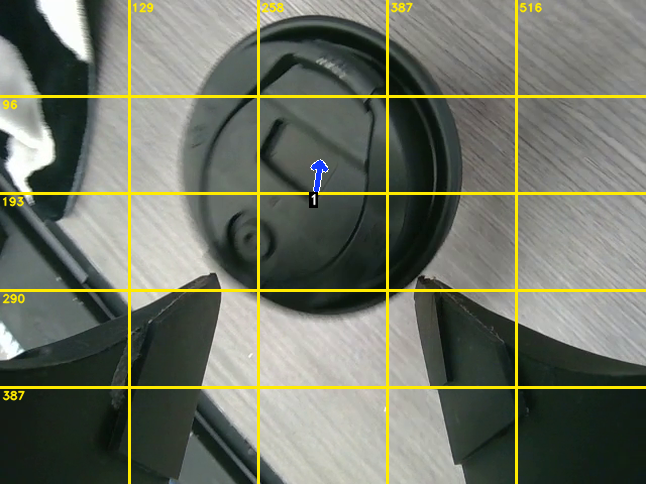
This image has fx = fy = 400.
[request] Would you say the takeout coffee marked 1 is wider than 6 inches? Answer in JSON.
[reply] {"result": false}
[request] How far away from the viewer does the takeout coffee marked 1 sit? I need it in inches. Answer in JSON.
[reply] {"result_in": 4.1}
